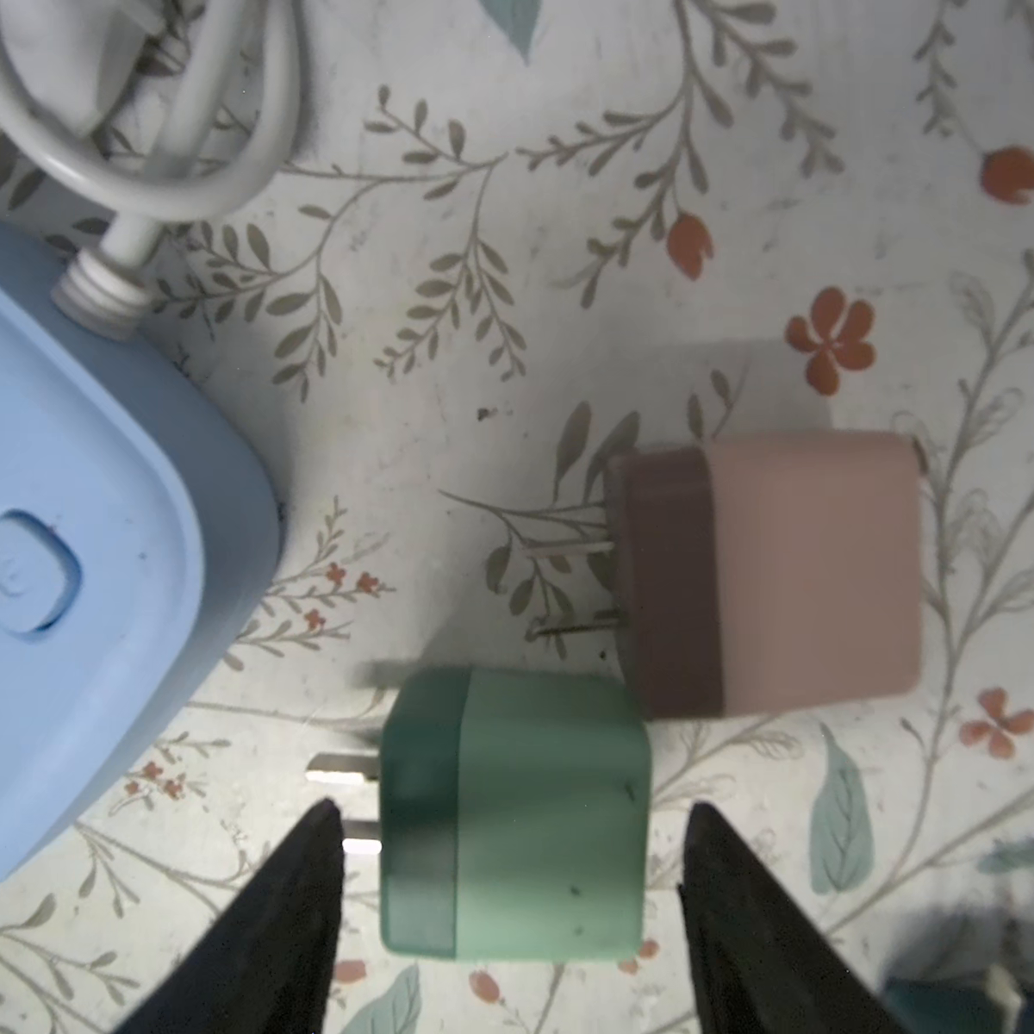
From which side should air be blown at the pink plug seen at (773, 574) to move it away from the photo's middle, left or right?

left

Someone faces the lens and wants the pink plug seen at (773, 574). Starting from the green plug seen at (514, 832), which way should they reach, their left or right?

left

